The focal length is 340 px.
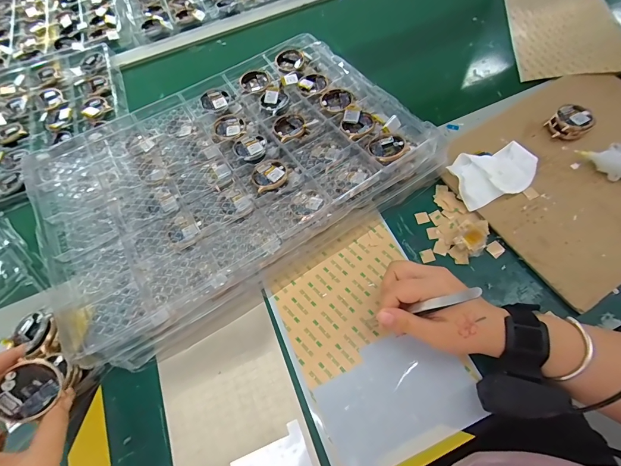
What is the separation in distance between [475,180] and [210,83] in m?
0.39

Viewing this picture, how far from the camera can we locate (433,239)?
1.337 feet

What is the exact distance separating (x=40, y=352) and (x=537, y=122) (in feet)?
2.28

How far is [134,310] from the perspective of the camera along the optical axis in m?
0.34

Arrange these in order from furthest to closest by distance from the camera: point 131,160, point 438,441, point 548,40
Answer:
point 548,40
point 131,160
point 438,441

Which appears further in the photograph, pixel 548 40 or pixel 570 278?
pixel 548 40

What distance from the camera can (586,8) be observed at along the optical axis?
0.58m

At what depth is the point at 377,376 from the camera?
34.4 centimetres

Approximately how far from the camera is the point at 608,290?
1.167 feet

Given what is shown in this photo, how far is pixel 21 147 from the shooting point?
1.793 ft

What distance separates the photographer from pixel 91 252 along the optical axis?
378 mm

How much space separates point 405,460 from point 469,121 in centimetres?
46.2

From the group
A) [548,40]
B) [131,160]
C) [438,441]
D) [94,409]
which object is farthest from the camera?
[548,40]

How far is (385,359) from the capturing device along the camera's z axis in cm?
34.9

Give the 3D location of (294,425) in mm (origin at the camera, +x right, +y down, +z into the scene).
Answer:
(-16, 189, 332)

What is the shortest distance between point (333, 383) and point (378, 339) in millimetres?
65

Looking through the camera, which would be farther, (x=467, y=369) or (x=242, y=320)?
(x=242, y=320)

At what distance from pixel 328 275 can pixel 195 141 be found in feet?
0.86

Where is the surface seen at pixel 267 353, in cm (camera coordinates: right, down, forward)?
(-4.6, 13.0, 36.4)

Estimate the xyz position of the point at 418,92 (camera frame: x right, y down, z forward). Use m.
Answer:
(0.251, -0.326, 0.769)

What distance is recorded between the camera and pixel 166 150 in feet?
1.52

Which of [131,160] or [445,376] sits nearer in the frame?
[445,376]

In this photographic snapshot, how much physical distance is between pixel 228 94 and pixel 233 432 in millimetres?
427
